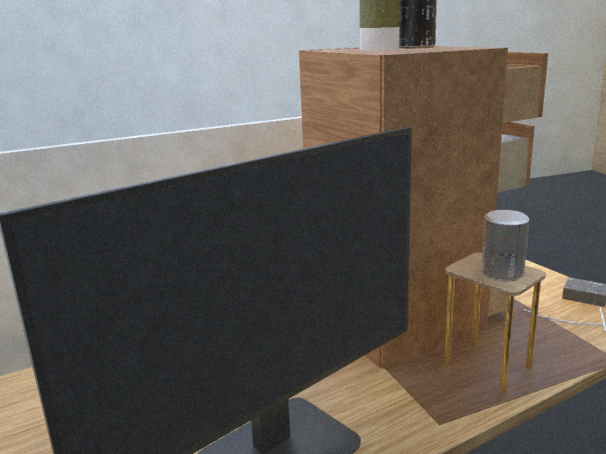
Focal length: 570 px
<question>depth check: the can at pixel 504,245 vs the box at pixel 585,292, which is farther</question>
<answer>the box</answer>
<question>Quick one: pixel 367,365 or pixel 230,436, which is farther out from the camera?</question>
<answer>pixel 367,365</answer>
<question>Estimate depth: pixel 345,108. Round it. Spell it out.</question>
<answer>one hundred three centimetres</answer>
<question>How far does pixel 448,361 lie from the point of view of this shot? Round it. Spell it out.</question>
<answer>one hundred nine centimetres</answer>
